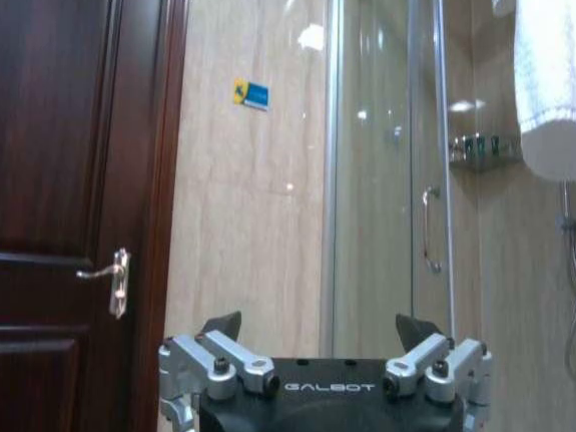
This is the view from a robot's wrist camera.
camera to point (526, 286) distance pls
In inches, please. Point (526, 286) sits 50.4 inches from the camera.
camera to point (458, 148) distance pls
In inches, please. Point (458, 148) sits 57.6 inches from the camera.
camera to point (132, 312) distance pls
In inches, please. Point (132, 312) sits 38.6 inches from the camera.
camera to point (291, 138) distance pls
In inches, please. Point (291, 138) sits 44.5 inches from the camera.
camera to point (431, 230) distance pls
In inches, please. Point (431, 230) sits 29.9 inches from the camera.
camera to point (211, 168) distance pls
In inches, please. Point (211, 168) sits 40.1 inches from the camera.
